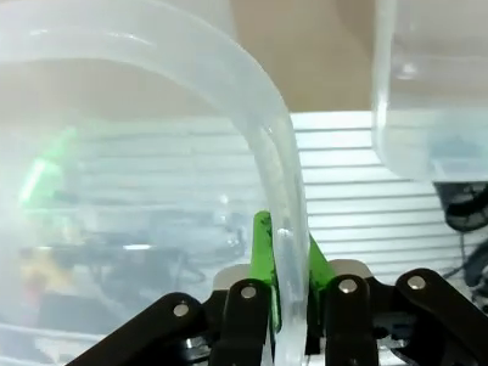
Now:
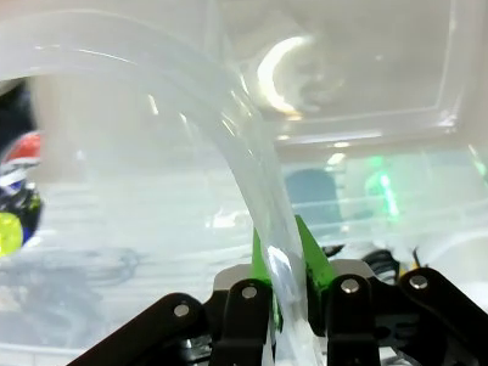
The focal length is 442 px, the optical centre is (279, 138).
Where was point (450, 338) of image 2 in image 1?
on the gripper
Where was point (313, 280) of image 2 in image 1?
on the gripper
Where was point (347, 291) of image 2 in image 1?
on the gripper
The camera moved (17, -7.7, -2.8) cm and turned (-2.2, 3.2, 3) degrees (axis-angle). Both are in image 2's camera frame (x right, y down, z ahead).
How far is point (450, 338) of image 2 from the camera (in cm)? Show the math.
Match in image 1: it moves with the camera, so can't triangulate
Depth ≈ 8.7 cm
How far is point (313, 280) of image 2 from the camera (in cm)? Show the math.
Match in image 1: it moves with the camera, so can't triangulate
Depth ≈ 11.6 cm
